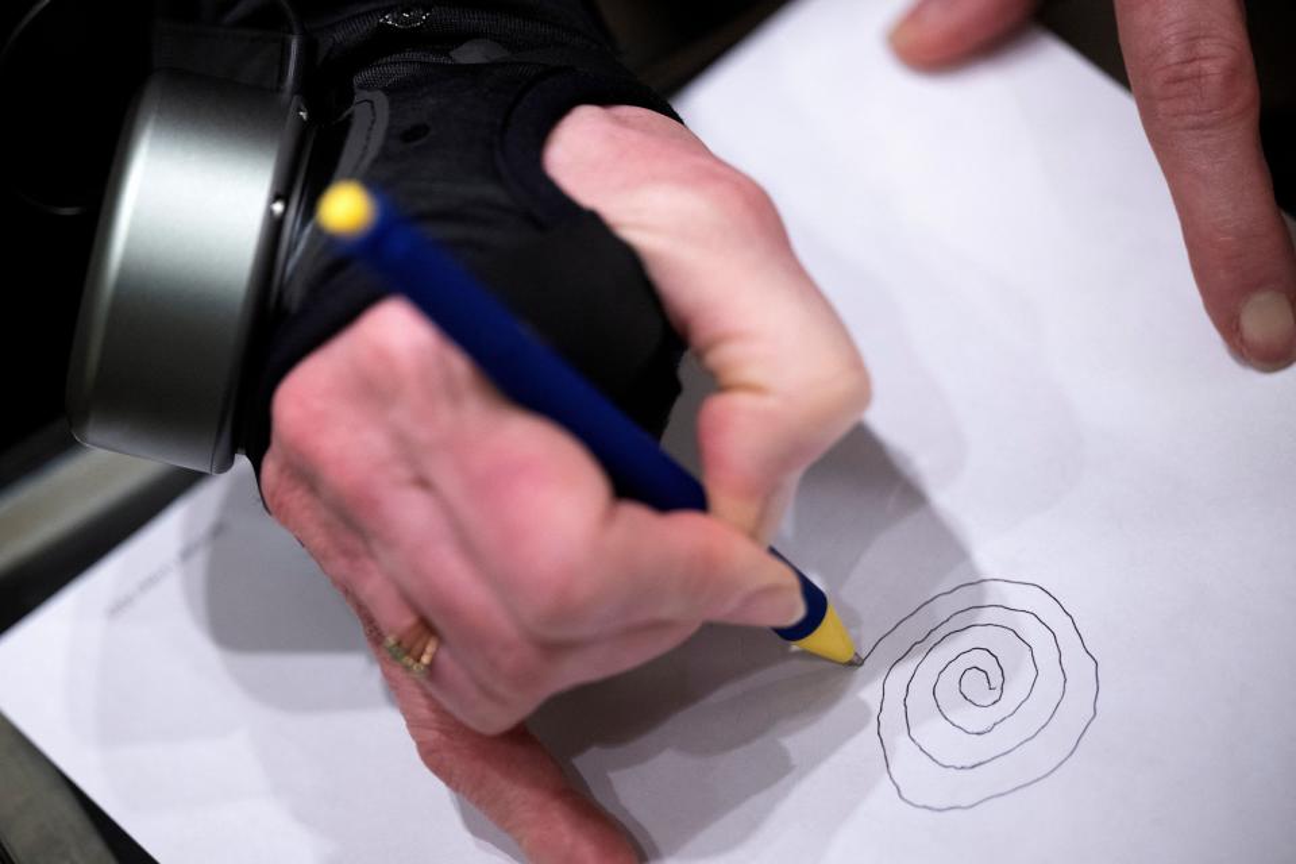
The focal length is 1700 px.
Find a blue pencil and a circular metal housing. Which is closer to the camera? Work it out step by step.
Blue pencil: pixel (539, 375), depth ≈ 28.4 cm
Circular metal housing: pixel (184, 269), depth ≈ 32.3 cm
Comparison: 28.4 < 32.3
Answer: blue pencil
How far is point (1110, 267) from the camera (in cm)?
40.6
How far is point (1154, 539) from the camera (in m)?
0.370
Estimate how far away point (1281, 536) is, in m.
0.366
